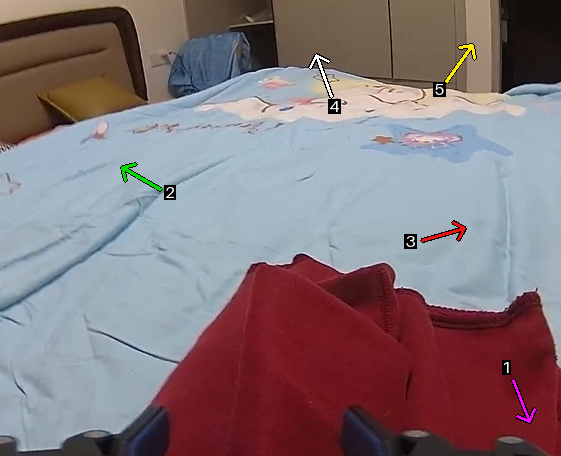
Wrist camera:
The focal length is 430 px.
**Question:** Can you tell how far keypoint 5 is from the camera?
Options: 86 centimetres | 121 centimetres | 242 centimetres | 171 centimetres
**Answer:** 242 centimetres

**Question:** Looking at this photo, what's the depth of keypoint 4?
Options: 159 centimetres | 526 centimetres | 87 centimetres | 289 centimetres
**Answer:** 289 centimetres

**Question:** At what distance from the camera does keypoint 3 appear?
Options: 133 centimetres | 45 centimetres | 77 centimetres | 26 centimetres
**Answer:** 45 centimetres

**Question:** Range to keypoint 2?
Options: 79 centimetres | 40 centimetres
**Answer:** 79 centimetres

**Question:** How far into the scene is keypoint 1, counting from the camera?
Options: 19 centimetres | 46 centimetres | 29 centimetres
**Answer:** 19 centimetres

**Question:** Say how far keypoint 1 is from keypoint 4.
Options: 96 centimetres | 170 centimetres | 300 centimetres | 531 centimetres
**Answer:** 300 centimetres

